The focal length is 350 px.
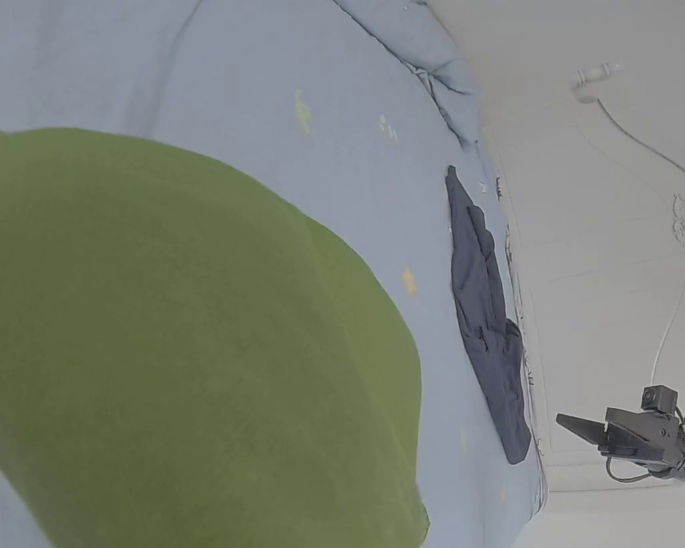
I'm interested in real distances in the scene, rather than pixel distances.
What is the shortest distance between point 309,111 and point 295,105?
0.02 meters

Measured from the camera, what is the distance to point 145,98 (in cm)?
21.4

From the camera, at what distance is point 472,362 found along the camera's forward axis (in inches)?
20.68

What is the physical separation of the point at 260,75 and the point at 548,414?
0.98 metres

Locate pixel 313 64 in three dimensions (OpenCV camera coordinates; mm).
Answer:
(-38, -253, 401)

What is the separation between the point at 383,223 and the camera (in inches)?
16.40

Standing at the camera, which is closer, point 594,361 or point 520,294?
point 594,361

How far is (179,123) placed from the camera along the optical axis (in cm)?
23.1

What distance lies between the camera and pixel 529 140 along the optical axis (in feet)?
3.71

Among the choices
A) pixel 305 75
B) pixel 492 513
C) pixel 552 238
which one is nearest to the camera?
pixel 305 75

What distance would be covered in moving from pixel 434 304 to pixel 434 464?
217 millimetres

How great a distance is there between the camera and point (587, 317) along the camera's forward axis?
82.0 centimetres

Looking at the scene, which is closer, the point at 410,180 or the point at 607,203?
the point at 410,180

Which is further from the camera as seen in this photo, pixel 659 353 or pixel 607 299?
pixel 607 299

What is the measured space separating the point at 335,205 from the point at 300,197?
49mm

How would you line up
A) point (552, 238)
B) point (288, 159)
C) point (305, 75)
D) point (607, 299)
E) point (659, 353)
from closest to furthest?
point (288, 159) → point (305, 75) → point (659, 353) → point (607, 299) → point (552, 238)

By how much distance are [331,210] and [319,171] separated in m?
0.04

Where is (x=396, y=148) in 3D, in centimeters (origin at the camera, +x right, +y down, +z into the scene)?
(7.8, -19.2, 52.2)

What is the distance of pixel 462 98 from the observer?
84.2 cm

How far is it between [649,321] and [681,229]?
11.47 inches

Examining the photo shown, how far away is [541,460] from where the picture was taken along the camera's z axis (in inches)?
29.69

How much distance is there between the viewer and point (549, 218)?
39.10 inches

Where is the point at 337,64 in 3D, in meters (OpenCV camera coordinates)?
(-0.010, -0.285, 0.453)
